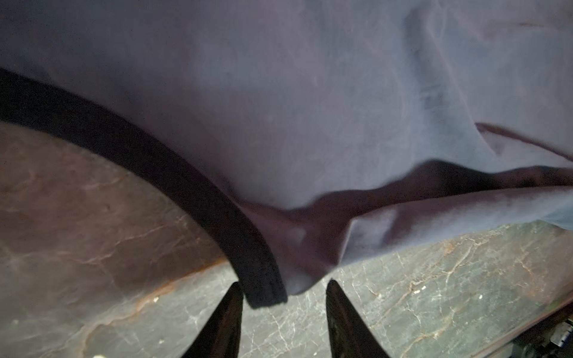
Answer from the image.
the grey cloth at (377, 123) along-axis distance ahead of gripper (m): 0.055
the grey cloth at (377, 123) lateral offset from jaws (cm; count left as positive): -5.4
